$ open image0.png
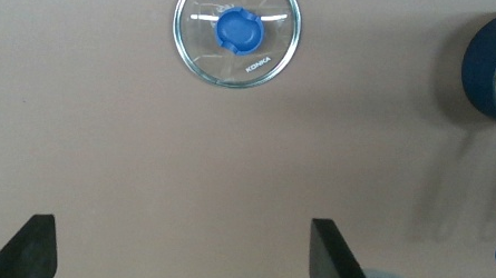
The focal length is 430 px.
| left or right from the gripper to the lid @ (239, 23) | Right. |
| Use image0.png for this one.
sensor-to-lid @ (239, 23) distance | 54.3 cm. |
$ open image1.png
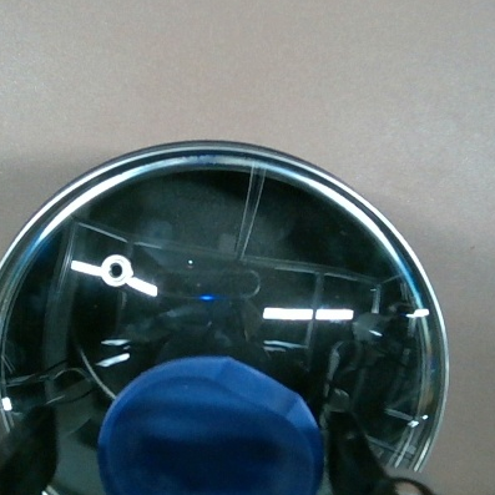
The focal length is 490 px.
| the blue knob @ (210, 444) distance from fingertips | 3.6 cm. |
